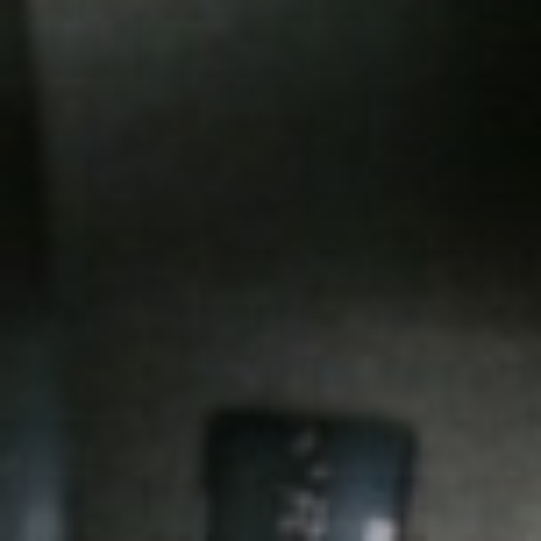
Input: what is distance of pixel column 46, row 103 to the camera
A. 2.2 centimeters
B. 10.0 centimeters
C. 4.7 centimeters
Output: C
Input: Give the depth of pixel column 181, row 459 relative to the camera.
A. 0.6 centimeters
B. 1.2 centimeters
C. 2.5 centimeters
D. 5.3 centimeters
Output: D
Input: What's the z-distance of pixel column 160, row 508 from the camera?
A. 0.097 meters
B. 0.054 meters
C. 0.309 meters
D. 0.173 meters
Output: B
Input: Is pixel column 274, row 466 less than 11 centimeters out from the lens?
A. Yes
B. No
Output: A
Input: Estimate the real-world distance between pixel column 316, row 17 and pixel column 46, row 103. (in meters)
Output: 0.012 meters
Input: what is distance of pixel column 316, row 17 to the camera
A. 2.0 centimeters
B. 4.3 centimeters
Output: B
